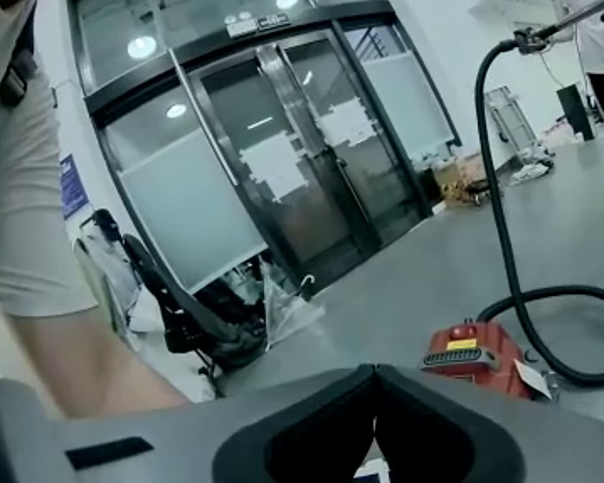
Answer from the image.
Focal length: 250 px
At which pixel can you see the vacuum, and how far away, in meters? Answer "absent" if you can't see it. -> (480, 352), 0.33 meters
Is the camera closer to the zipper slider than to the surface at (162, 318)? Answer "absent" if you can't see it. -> absent
